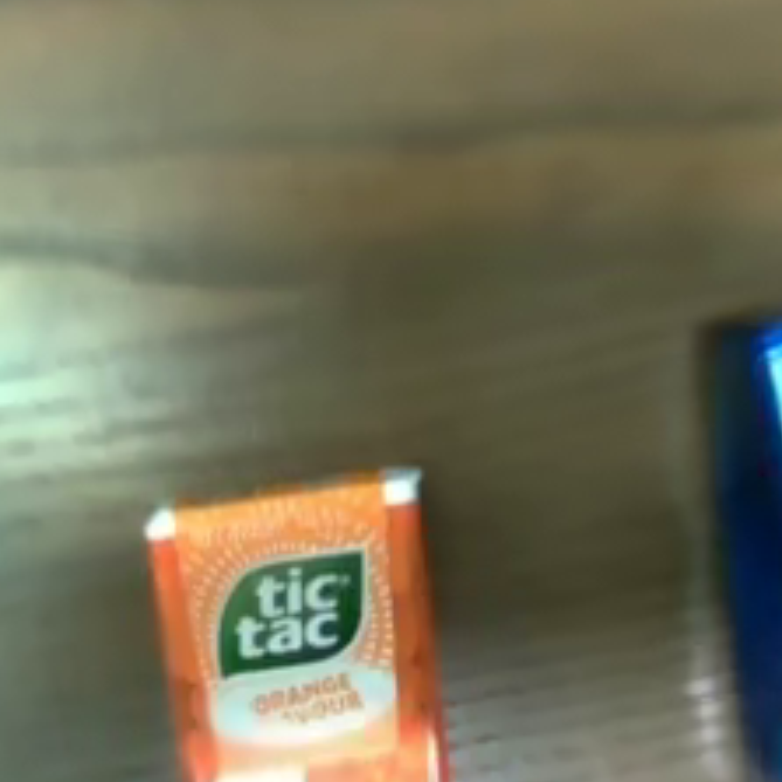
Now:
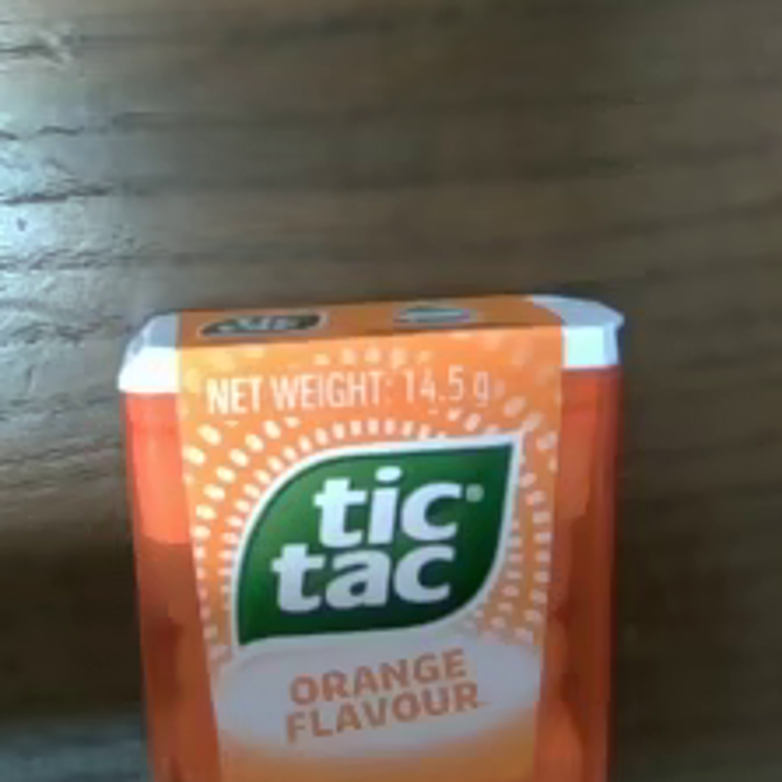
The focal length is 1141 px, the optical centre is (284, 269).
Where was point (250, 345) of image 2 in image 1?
[214, 507]
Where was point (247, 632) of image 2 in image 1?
[225, 671]
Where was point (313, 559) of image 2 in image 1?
[258, 625]
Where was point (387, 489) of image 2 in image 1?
[295, 581]
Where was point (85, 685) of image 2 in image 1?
[139, 729]
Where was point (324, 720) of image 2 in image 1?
[273, 721]
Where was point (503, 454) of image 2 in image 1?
[358, 556]
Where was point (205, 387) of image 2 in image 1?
[190, 531]
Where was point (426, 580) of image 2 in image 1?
[323, 633]
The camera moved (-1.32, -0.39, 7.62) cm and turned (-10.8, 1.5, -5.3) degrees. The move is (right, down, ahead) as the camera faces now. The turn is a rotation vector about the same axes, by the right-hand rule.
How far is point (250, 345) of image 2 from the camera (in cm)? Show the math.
In image 1: (214, 507)
Lens distortion: small
Corrected for the turn = (214, 507) rotated by (10.8, -1.5, 5.3) degrees = (174, 280)
Disparity in x = 174 - 250 = -76 px
Pixels from centre = 174 - 284 = -110 px
Depth = (focal length × move right - pixels from centre × move ahead) / disparity = (1141 × (-1.32) - (-110) × 7.62) / (-76) = (-1506.12 - (-838.2)) / (-76) = -667.92 / (-76) = 8.8 cm
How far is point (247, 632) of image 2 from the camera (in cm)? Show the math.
In image 1: (225, 671)
Lens distortion: small
Corrected for the turn = (225, 671) rotated by (10.8, -1.5, 5.3) degrees = (173, 434)
Disparity in y = 434 - 632 = -198 px
Pixels from centre = 434 - 269 = 165 px
Depth = (focal length × move down - pixels from centre × move ahead) / disparity = (1141 × (-0.39) - 165 × 7.62) / (-198) = (-444.99 - 1257.3) / (-198) = -1702.29 / (-198) = 8.6 cm
